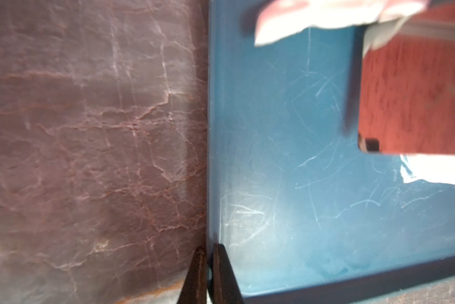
Q: Relative to the hand, does the blue tray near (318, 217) fall on the left or right?
A: right
Q: Looking at this photo, what's the depth of the blue tray in cm?
A: 10.7
